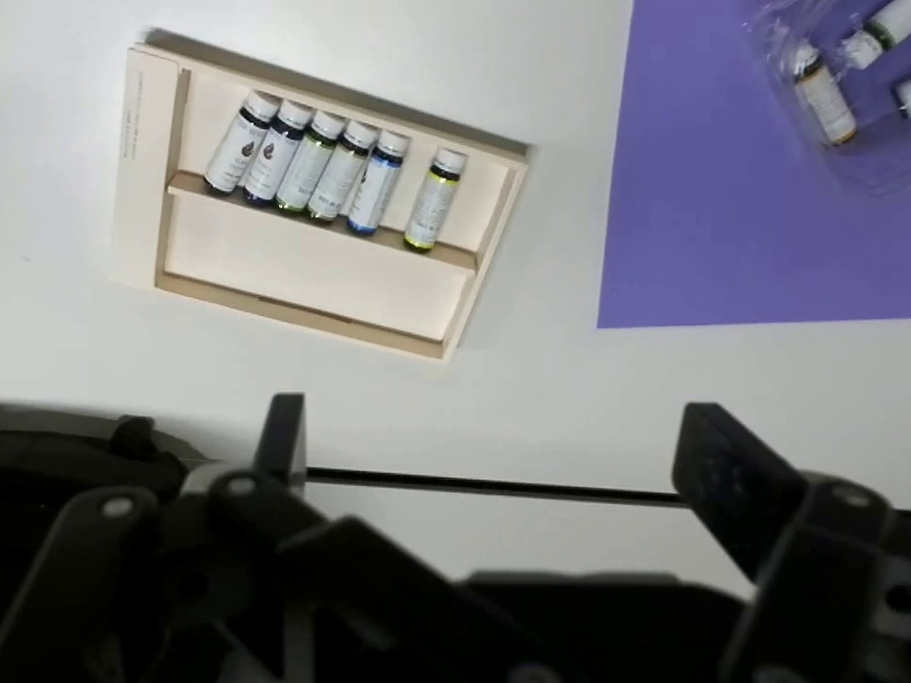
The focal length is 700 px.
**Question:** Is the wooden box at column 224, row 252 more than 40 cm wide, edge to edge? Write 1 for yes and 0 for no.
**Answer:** 0

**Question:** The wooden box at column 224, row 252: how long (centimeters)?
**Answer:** 28.5 cm

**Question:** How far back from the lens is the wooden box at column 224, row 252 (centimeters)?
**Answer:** 56.3 cm

